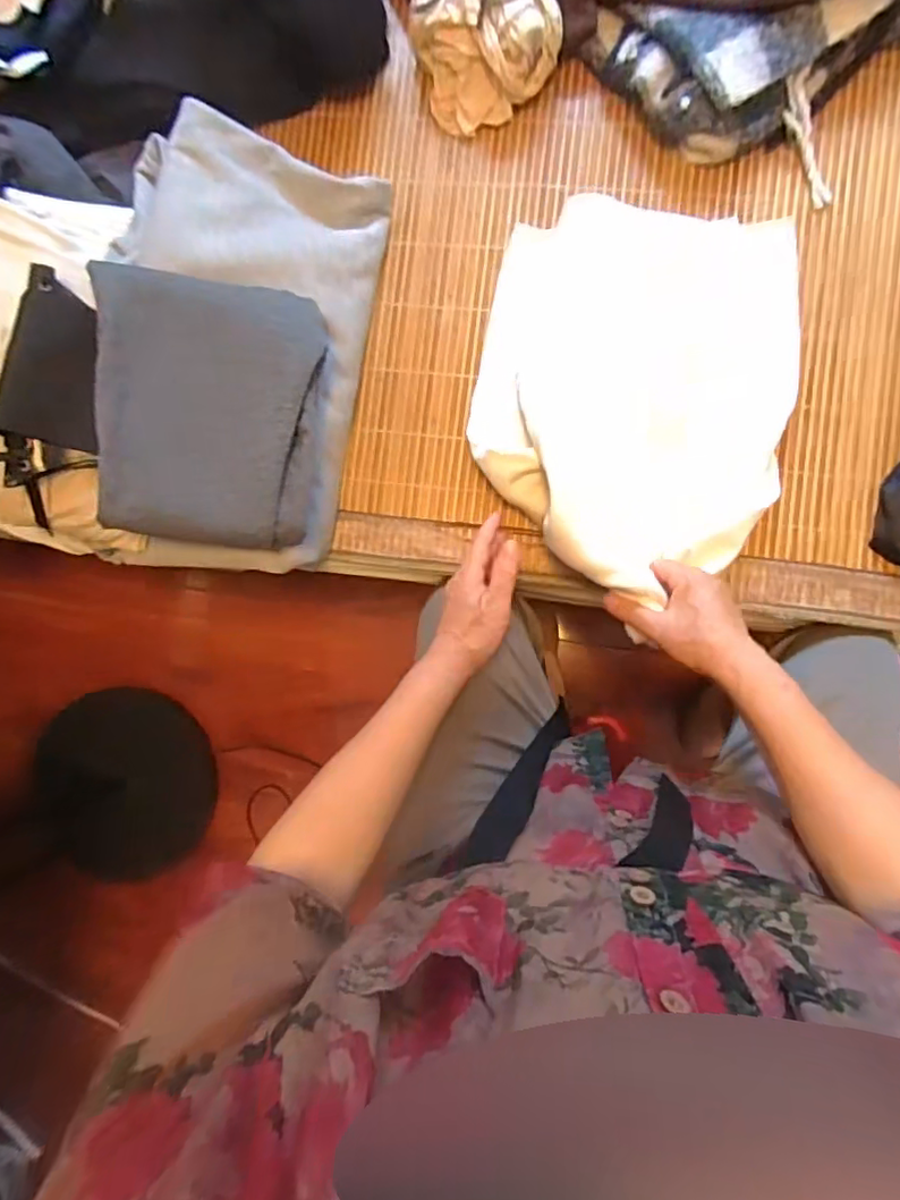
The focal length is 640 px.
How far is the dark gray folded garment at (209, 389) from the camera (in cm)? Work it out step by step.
Edge pixels: (207, 280), (207, 546)
Real size ≈ 22.5 cm
Size in pixels = 546 − 280 = 266 px
Depth = focal length × real size ÷ size in pixels = 640 × 22.5 ÷ 266 = 54.1 cm
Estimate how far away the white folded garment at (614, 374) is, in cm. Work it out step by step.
Edge pixels: (632, 205), (634, 595)
Real size ≈ 35.5 cm
Size in pixels = √((634 − 632)² + (595 − 205)²) = 390 px
Depth = focal length × real size ÷ size in pixels = 640 × 35.5 ÷ 390 = 58.3 cm
